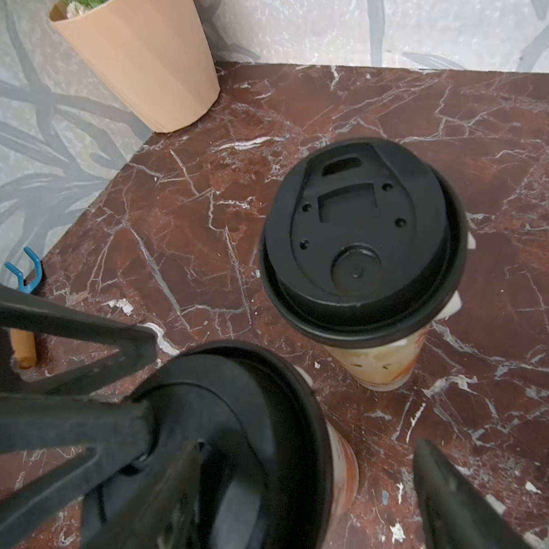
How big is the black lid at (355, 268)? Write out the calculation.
Physical size: about 8.0 cm
Opposite edges: (327, 344), (401, 146)
Size in the image = sqrt((401 - 327)^2 + (344 - 146)^2) = 211 px
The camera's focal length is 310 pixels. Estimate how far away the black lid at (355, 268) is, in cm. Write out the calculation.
Distance from the camera = focal length * physical size / size in the image = 310 * 8.0 / 211 = 11.8 cm
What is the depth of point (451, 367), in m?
0.257
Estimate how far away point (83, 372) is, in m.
0.141
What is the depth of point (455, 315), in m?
0.275
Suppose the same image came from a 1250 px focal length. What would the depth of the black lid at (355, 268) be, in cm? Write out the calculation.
Distance from the camera = focal length * physical size / size in the image = 1250 * 8.0 / 211 = 47.4 cm
